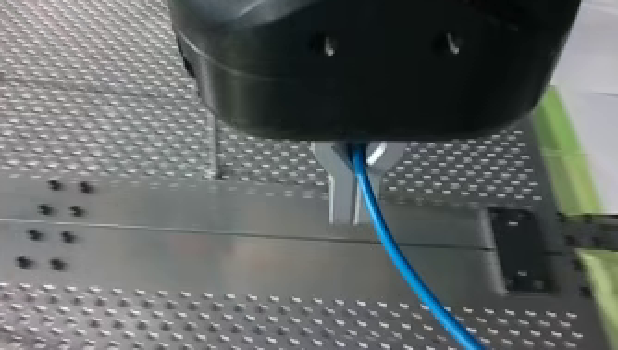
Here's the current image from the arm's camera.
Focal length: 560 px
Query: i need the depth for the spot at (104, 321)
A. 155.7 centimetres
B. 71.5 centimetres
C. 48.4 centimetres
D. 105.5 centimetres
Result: C
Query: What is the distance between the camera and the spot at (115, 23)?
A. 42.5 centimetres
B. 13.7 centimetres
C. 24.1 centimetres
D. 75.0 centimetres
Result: D
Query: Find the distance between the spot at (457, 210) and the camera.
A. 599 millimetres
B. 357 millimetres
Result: A
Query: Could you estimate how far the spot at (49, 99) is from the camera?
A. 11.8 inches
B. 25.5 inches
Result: B
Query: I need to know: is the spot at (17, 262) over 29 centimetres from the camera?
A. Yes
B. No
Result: A
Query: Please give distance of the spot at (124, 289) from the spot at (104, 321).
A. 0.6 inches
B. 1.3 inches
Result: B
